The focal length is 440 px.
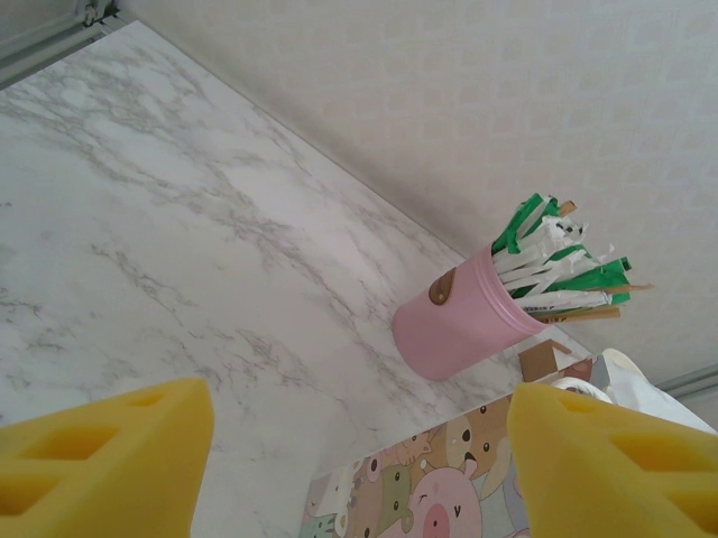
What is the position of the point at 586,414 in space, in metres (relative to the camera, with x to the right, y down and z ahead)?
(0.040, 0.026, 0.076)

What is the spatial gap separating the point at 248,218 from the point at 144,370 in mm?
207

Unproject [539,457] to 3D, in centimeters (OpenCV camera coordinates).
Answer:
(3.4, 3.5, 8.1)

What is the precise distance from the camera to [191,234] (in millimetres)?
429

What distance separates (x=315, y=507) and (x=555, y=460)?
12.42 inches

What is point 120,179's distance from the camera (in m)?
0.413

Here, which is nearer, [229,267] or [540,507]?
[540,507]

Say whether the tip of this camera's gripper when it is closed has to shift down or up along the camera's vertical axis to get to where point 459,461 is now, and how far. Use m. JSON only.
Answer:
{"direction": "down", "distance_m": 0.074}

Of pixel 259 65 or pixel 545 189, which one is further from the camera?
pixel 545 189

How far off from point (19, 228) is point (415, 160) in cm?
48.7

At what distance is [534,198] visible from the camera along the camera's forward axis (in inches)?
16.53

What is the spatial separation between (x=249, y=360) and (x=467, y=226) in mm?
453

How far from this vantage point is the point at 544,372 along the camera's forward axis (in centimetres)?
62.1

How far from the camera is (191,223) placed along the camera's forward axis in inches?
17.18

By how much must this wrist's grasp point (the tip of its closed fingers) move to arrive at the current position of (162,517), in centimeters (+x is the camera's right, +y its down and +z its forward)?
(-3.4, 1.3, -2.1)

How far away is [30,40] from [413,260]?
514 millimetres

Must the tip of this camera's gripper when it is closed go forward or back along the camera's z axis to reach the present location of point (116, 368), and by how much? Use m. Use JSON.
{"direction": "forward", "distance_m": 0.229}

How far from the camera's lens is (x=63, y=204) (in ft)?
1.204

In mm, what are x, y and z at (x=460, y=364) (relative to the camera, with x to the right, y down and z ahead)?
(118, 110, 498)

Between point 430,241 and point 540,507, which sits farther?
point 430,241

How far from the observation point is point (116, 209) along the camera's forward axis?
39.4 cm

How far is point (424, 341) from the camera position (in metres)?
0.494

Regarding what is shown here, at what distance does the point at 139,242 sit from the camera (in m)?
0.390

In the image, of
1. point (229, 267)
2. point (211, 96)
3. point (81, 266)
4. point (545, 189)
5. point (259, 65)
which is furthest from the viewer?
point (545, 189)

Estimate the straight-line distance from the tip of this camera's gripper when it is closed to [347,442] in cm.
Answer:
34.2

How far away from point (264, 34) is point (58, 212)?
0.352 meters

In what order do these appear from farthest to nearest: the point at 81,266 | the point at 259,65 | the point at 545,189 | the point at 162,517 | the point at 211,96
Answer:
1. the point at 545,189
2. the point at 259,65
3. the point at 211,96
4. the point at 81,266
5. the point at 162,517
